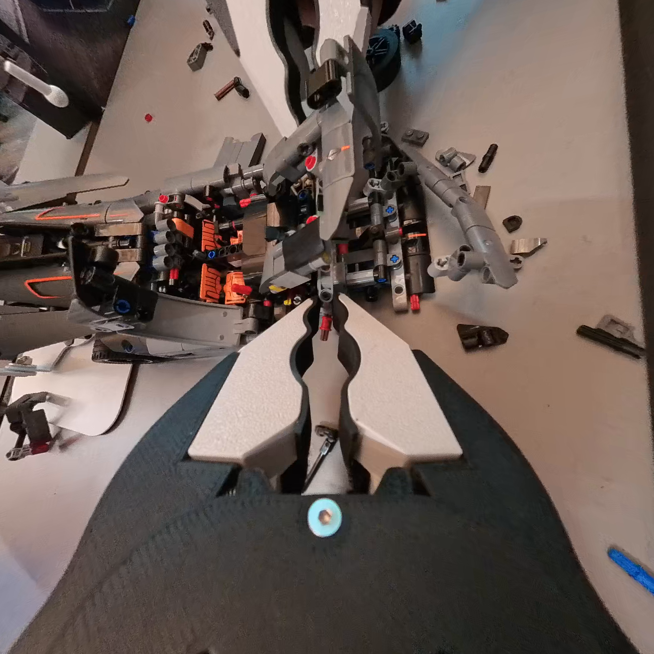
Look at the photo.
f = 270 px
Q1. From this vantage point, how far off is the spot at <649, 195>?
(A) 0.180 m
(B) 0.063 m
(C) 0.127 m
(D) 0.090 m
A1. C

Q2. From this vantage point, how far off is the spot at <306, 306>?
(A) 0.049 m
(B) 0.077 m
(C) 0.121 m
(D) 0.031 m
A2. C

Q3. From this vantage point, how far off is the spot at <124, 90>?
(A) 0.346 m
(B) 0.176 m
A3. A

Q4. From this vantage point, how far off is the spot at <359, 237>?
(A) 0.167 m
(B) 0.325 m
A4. A

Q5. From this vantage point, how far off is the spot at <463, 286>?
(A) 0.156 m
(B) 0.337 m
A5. A

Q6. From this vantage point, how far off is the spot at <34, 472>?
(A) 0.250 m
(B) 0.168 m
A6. A

